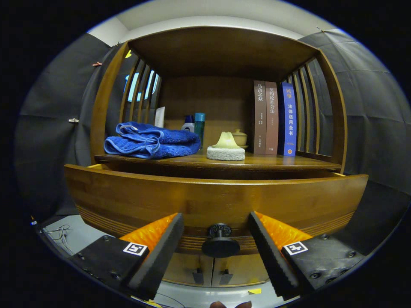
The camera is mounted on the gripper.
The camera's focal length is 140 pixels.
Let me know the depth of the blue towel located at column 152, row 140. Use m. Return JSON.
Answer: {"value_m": 0.237}
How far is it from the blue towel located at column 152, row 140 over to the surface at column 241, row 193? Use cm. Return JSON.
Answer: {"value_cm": 18.3}
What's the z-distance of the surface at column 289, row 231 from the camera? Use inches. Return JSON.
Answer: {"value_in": 3.2}
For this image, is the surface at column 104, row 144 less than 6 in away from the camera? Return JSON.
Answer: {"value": false}
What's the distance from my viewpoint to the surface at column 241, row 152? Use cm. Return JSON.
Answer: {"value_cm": 24.4}
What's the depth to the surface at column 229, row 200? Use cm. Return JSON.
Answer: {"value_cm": 13.9}
